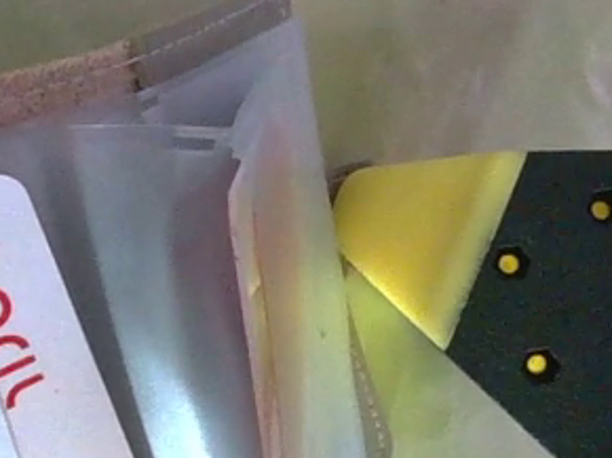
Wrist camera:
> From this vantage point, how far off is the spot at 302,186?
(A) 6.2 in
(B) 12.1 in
(A) 6.2 in
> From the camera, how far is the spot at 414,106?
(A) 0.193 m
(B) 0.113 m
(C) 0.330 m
(A) 0.193 m
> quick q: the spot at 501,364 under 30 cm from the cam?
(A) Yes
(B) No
(A) Yes
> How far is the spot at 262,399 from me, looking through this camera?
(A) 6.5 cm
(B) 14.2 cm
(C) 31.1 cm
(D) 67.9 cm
(B) 14.2 cm
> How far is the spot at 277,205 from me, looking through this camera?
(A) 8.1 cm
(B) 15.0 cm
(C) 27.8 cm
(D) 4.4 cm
(B) 15.0 cm
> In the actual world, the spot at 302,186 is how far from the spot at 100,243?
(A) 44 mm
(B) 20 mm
(A) 44 mm
